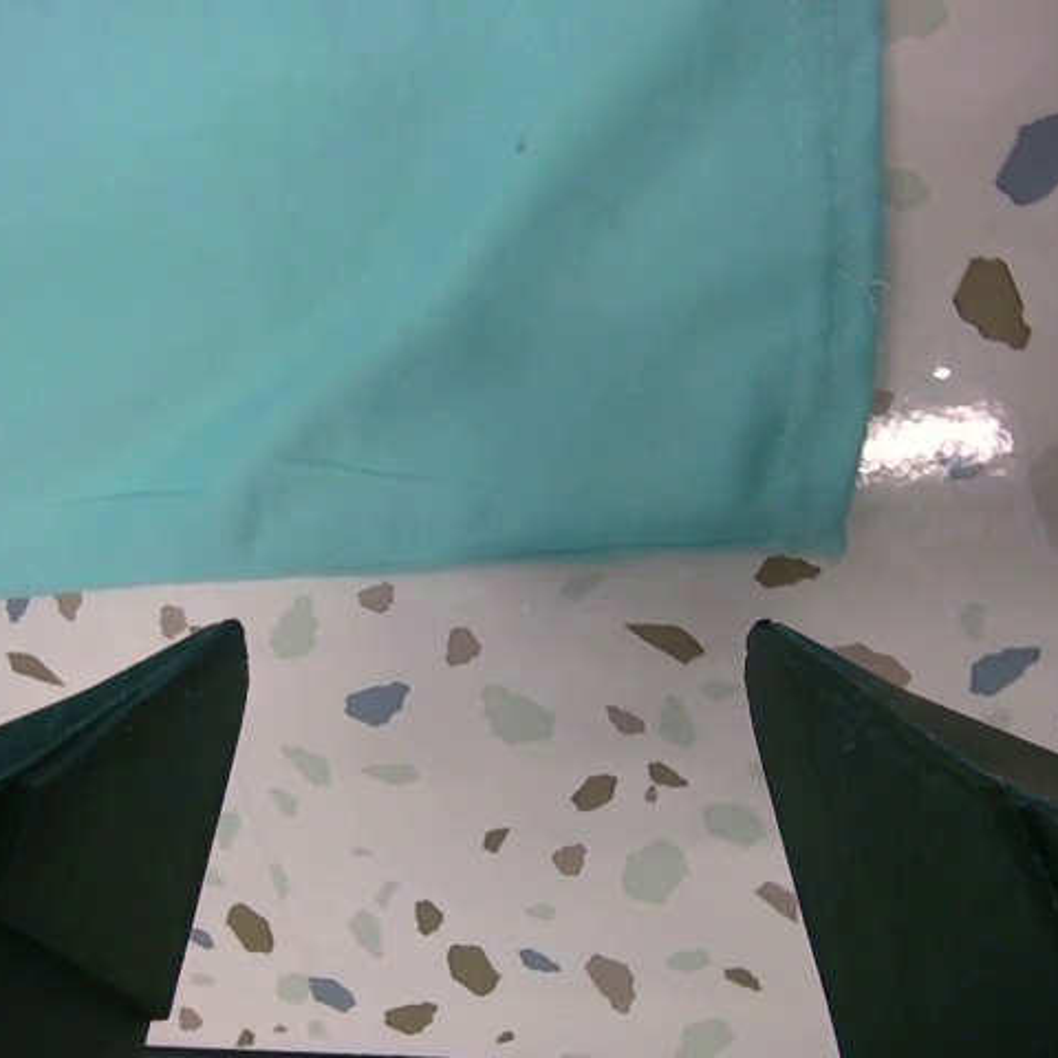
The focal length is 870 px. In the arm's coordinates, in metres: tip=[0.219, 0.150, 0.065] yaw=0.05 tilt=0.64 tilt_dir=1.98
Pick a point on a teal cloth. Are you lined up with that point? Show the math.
Teal cloth: at (168, 292)
Spot straight below the gripper: (558, 552)
Error right in the picture ≈ -0.093 m
Error up in the picture ≈ 0.059 m
Picture right, in the arm's axes = (cos(yaw), sin(yaw)) = (cos(0.05), sin(0.05)) = (0.999, 0.050)
Picture up, in the arm's axes = (-sin(yaw), cos(yaw)) = (-0.050, 0.999)
Move = error right × picture right + error up × picture up = -0.093 × (0.999, 0.050) + 0.059 × (-0.050, 0.999) = (-0.096, 0.054) m
Goal = tip + move = (0.219, 0.150) + (-0.096, 0.054) = (0.123, 0.204) m
Distance to move = √((-0.096)² + 0.054²) = 0.110 m
Lined up (within 0.02 m)? 0.110 ≥ 0.02, so no
